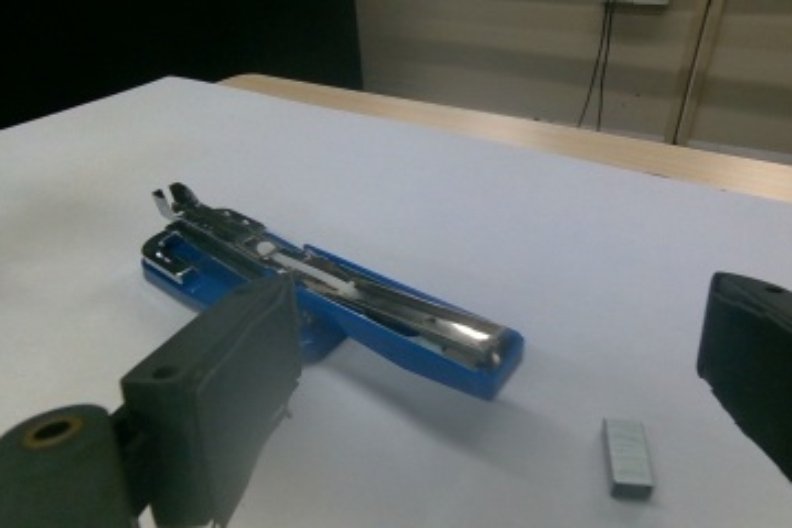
1. From the camera's view, a person staring at the staple strip hears 'look at the stapler'. Which way do they turn, left or right?
left
2. Taking x to grow rightward, would the offset dx = x_object - x_centre for the staple strip be positive or negative?
positive
